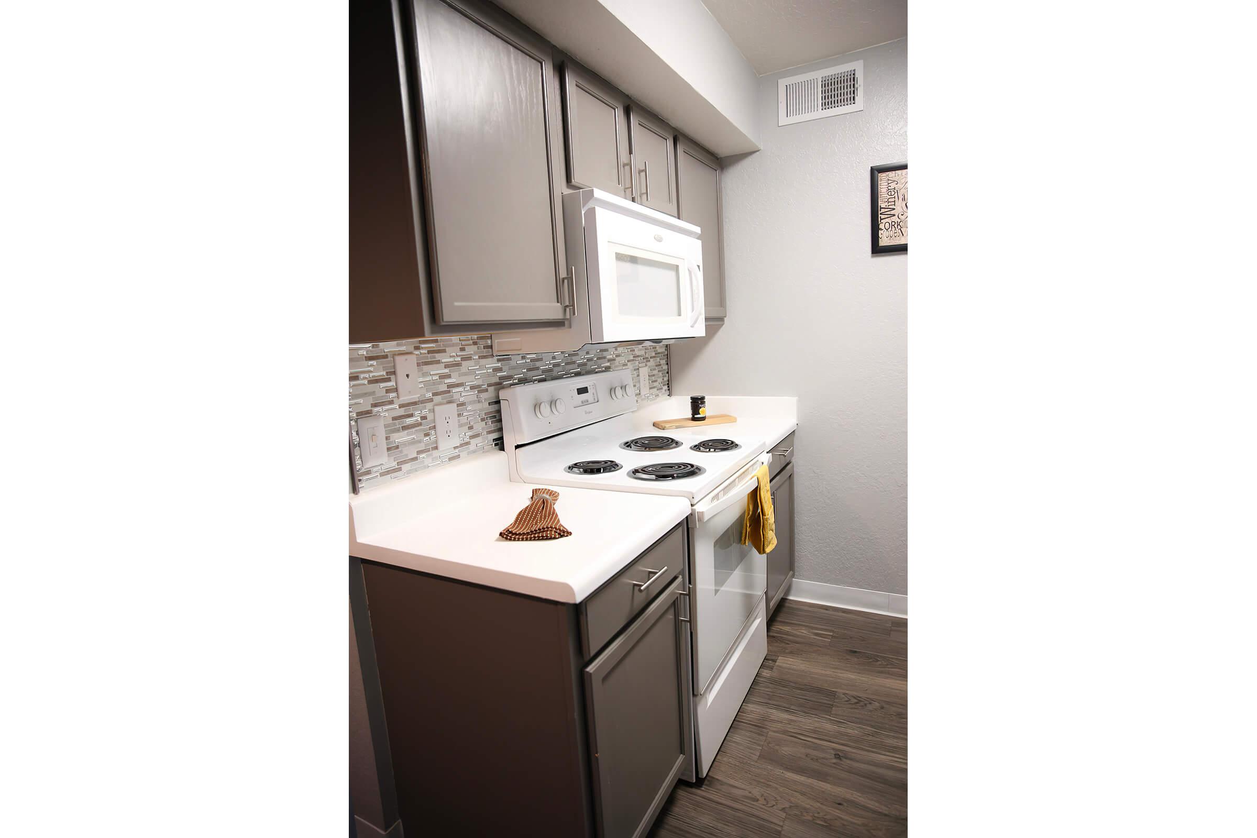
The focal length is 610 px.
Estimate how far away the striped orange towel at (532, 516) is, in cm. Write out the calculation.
Edges: (499, 534), (571, 534)
Real size ≈ 16.7 cm
Size in pixels = 571 - 499 = 72 px
Depth = focal length * real size / size in pixels = 610 * 16.7 / 72 = 141.5 cm
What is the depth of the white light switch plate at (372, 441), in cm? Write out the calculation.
Edges: (369, 416), (374, 467)
Real size ≈ 12.5 cm
Size in pixels = sqrt((374 - 369)^2 + (467 - 416)^2) = 51 px
Depth = focal length * real size / size in pixels = 610 * 12.5 / 51 = 149.5 cm
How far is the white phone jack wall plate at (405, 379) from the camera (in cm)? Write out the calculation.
Edges: (404, 354), (408, 398)
Real size ≈ 11.6 cm
Size in pixels = sqrt((408 - 404)^2 + (398 - 354)^2) = 44 px
Depth = focal length * real size / size in pixels = 610 * 11.6 / 44 = 160.8 cm
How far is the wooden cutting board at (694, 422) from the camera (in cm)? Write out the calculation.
Edges: (653, 426), (736, 418)
Real size ≈ 36.2 cm
Size in pixels = sqrt((736 - 653)^2 + (426 - 418)^2) = 83 px
Depth = focal length * real size / size in pixels = 610 * 36.2 / 83 = 266.0 cm
